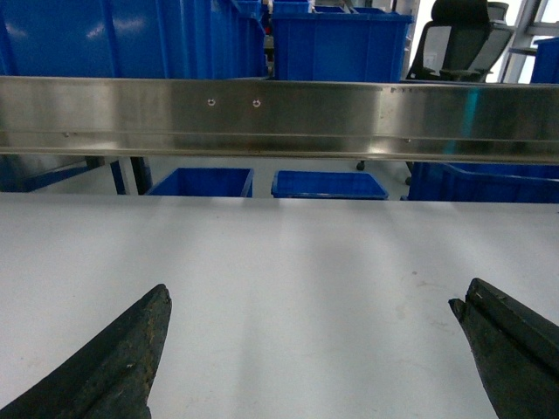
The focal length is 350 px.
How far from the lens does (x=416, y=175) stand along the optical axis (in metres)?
1.06

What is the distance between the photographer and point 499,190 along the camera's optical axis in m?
0.81

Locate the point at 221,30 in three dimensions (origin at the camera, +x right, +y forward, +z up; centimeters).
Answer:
(-11.4, 58.8, 31.4)

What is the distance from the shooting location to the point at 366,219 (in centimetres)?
50.9

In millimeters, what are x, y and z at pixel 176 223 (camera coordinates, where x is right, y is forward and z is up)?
(-154, 485, -9)

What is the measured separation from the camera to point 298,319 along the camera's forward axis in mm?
345

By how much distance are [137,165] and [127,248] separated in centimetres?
96.2

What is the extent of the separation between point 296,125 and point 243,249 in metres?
0.17

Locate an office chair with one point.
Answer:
[458,43]

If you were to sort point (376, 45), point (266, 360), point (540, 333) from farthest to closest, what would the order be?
1. point (376, 45)
2. point (266, 360)
3. point (540, 333)

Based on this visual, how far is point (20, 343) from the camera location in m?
0.31

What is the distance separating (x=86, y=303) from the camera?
0.36 meters

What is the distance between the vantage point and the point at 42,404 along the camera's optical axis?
0.06 m

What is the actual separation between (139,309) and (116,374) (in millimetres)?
16

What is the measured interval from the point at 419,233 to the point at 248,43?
2.268 ft

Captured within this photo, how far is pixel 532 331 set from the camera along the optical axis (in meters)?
0.08

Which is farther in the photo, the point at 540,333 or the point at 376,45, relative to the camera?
the point at 376,45

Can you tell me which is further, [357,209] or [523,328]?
[357,209]
